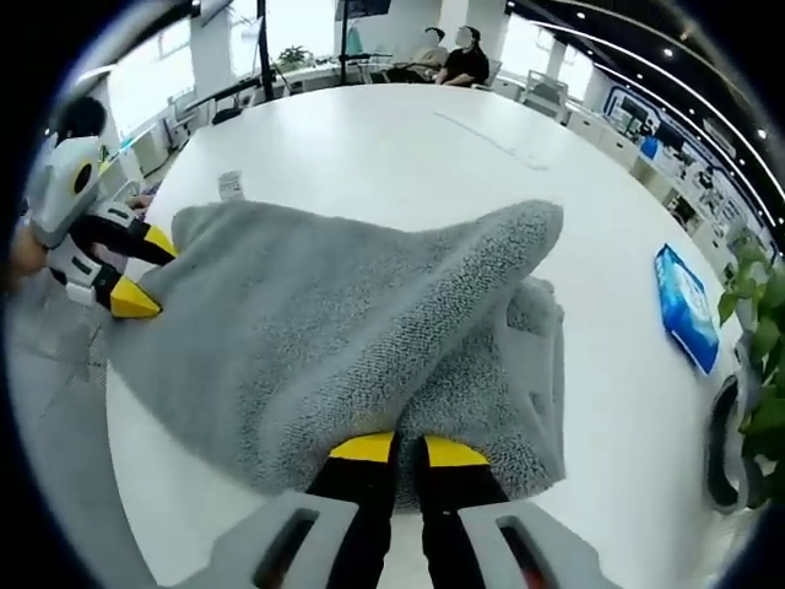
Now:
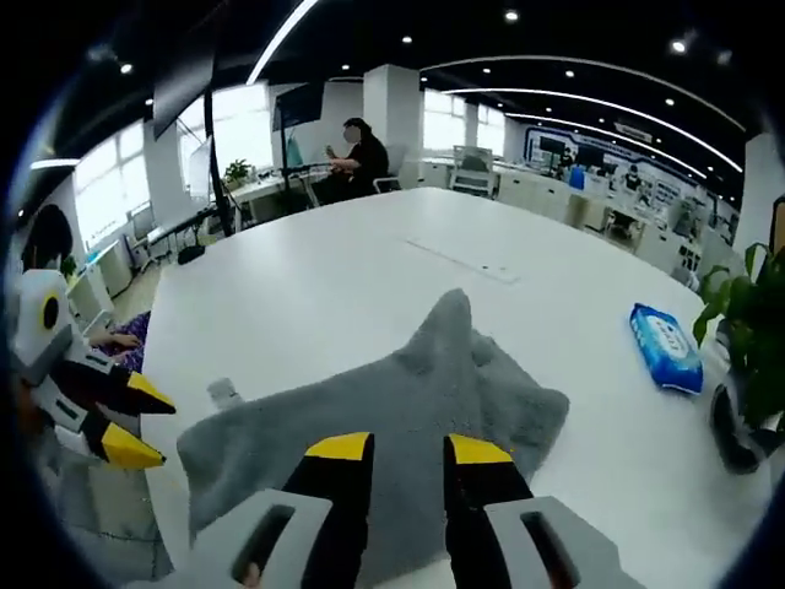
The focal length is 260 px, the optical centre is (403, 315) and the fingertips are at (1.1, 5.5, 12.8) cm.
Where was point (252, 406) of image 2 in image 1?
[248, 205]
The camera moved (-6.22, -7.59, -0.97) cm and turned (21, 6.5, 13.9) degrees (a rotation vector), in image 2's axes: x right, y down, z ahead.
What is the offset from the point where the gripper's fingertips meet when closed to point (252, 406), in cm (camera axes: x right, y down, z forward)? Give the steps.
In image 1: (248, 205)
Lens distortion: too large to triangulate
Estimated depth ≈ 20.7 cm
Right of the camera ≈ -14.5 cm
Down from the camera ≈ 8.7 cm
Offset = (right, down, depth) − fingertips = (-14.5, 8.7, 20.7) − (1.1, 5.5, 12.8) = (-15.6, 3.2, 7.9) cm
If I closed now, would that point be between the fingertips? no
